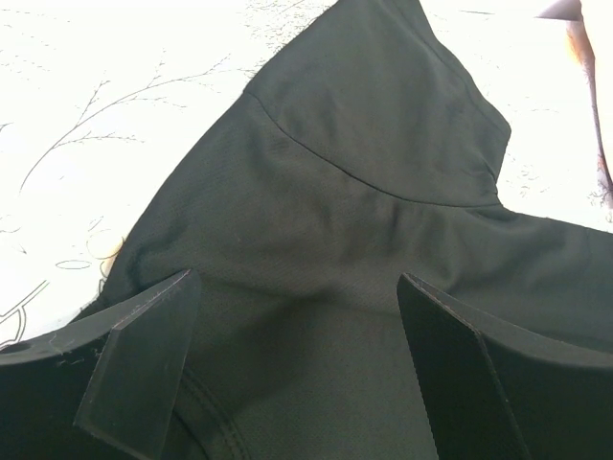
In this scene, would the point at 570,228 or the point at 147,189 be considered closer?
the point at 147,189

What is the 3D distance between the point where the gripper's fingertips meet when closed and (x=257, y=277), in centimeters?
2.3

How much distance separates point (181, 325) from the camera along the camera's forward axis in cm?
13.0

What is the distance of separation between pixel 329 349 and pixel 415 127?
5.63 inches

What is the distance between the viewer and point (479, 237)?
0.801 feet

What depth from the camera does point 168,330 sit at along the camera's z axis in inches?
4.59

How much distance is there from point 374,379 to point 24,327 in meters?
0.150

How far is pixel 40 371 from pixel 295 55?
183mm

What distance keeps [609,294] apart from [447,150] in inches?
8.36

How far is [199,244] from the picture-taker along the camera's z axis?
156mm

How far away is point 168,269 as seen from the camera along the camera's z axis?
0.148 metres

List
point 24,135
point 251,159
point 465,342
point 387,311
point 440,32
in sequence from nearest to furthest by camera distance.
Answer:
1. point 465,342
2. point 24,135
3. point 251,159
4. point 387,311
5. point 440,32

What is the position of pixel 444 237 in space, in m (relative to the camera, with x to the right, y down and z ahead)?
(0.089, 0.002, 0.228)

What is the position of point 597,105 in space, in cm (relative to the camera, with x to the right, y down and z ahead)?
(28.5, -12.2, 35.5)

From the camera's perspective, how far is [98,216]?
0.140 m

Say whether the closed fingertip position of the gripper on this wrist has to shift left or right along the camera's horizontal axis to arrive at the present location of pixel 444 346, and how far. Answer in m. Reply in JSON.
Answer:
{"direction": "right", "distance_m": 0.040}

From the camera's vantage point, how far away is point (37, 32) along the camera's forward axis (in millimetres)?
140

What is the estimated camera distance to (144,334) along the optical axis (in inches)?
3.88

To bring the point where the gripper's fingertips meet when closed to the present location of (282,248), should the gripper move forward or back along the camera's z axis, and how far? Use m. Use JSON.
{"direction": "forward", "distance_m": 0.025}

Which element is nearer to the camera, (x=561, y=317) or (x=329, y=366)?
(x=329, y=366)

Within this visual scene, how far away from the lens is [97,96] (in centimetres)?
14.6

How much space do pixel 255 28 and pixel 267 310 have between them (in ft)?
0.456

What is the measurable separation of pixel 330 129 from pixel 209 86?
66 mm

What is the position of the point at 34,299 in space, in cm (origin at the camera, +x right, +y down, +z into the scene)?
(-9.0, 2.2, 12.7)

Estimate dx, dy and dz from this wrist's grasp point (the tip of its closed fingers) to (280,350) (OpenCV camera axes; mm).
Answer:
(-7, 33, 14)

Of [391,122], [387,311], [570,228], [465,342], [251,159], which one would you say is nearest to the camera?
[465,342]
